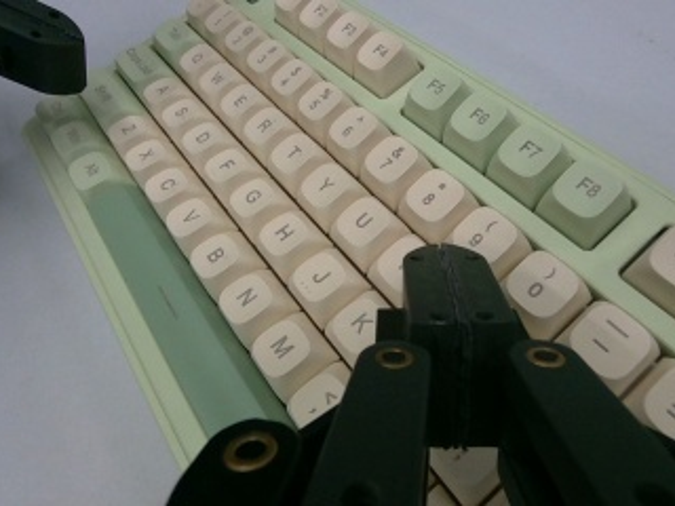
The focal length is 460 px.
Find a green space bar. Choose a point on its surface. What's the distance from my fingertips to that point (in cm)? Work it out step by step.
Where the fingertips would meet: pixel (436, 279), depth ~ 11.2 cm
Green space bar: pixel (228, 395), depth ~ 11.4 cm
Ahead = object depth - fingertip depth = 11.4 - 11.2 = 0.2 cm
Right of the fingertips ~ -5.1 cm
Down from the fingertips ~ 2.9 cm
Total distance = sqrt(ahead**2 + right**2 + down**2) = sqrt(0.2**2 + (-5.1)**2 + 2.9**2) = 5.9 cm
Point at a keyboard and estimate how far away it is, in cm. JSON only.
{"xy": [281, 148], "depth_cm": 15.0}
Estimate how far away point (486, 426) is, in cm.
7.3
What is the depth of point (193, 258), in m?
0.14
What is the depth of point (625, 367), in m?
0.10
